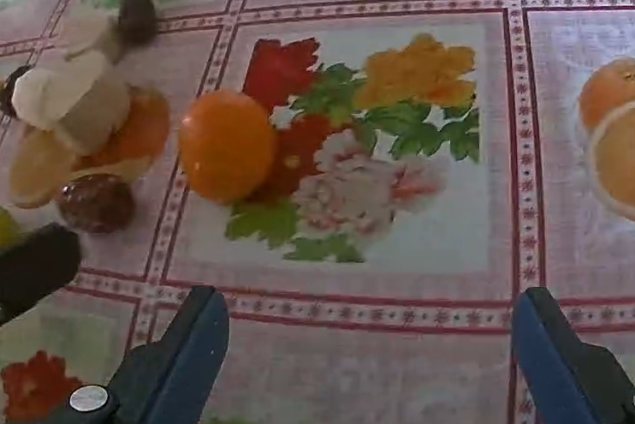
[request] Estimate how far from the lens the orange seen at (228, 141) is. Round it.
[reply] Depth: 6 inches.
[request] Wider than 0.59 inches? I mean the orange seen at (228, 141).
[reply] Yes
